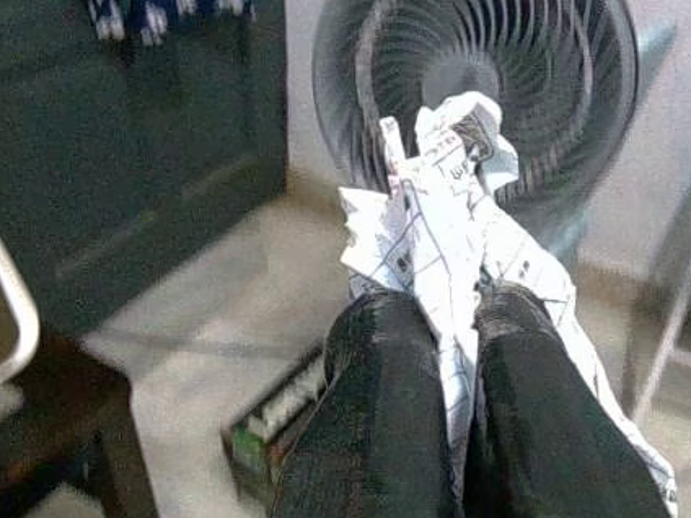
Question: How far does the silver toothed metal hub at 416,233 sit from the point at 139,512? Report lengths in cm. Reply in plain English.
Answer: I don't see any silver toothed metal hub in this image.

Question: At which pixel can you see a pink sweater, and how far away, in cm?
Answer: I don't see the pink sweater anywhere in the frame.

Question: How far does the camera sit from the point at 662,391? Report lengths in cm. Reply in plain English.
Answer: Estimated at 112.9 centimetres.

Question: Does this frame include the crumpled white printed paper wad?
Answer: yep

